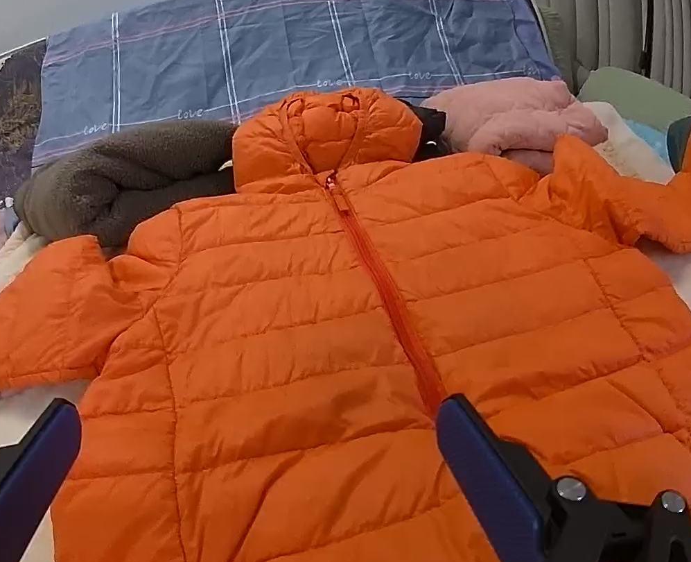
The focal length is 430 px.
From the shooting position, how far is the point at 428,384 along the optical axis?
0.773 ft

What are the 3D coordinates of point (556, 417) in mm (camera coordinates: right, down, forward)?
(114, 69, 198)

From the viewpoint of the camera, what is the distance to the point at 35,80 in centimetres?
88.6

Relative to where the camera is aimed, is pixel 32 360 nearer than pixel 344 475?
No

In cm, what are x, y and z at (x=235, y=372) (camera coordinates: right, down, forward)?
(-6.3, 5.4, 24.0)

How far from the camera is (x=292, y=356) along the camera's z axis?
252 millimetres

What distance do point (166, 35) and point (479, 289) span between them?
1079 mm

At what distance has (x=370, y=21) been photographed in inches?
40.58

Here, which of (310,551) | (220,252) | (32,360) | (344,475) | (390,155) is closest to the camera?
(310,551)

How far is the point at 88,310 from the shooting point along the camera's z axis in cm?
26.2

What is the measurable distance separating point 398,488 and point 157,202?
1.357 feet

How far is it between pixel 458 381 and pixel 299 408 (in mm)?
91

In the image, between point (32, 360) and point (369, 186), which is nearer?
point (32, 360)

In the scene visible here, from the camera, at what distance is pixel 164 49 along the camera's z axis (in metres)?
0.945

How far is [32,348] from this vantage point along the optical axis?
23.8cm

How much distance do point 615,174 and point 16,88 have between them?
1.379 meters

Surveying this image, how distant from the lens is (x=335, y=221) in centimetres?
39.8

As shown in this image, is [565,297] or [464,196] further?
[464,196]

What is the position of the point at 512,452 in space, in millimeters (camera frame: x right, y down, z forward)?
(39, 37, 86)

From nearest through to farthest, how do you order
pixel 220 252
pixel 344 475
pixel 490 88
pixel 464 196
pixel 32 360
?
pixel 344 475 < pixel 32 360 < pixel 220 252 < pixel 464 196 < pixel 490 88

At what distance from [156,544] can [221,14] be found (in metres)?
1.195

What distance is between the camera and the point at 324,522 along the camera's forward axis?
154 millimetres

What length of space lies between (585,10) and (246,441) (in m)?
1.732
